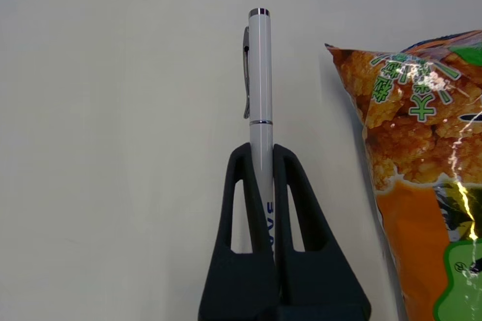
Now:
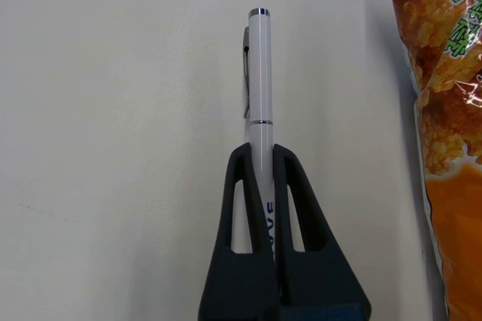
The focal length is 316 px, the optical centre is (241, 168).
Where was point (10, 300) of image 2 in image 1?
[59, 315]
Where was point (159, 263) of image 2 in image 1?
[171, 277]
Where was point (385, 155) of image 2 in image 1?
[346, 178]
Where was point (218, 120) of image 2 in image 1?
[211, 162]
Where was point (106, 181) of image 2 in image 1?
[128, 216]
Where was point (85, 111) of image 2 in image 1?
[109, 164]
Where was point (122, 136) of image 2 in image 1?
[138, 180]
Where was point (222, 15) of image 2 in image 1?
[209, 82]
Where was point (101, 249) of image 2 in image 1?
[127, 269]
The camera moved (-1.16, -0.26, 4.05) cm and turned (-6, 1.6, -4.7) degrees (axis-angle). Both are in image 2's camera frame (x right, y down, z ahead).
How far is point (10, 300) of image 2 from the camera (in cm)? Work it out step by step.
In image 1: (59, 315)
Lens distortion: small
With the camera's turn undone = (59, 315) rotated by (6, -1.6, 4.7) degrees = (45, 263)
Parallax in y = 263 - 300 = -37 px
Pixels from centre = 263 - 168 = 95 px
Depth = (focal length × move down - pixels from centre × move ahead) / parallax = (316 × (-0.26) - 95 × 4.05) / (-37) = (-82.16 - 384.75) / (-37) = -466.91 / (-37) = 12.6 cm
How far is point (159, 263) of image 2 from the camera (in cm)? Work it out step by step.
In image 1: (171, 277)
Lens distortion: small
With the camera's turn undone = (171, 277) rotated by (6, -1.6, 4.7) degrees = (157, 236)
Parallax in y = 236 - 263 = -27 px
Pixels from centre = 236 - 168 = 68 px
Depth = (focal length × move down - pixels from centre × move ahead) / parallax = (316 × (-0.26) - 68 × 4.05) / (-27) = (-82.16 - 275.4) / (-27) = -357.56 / (-27) = 13.2 cm
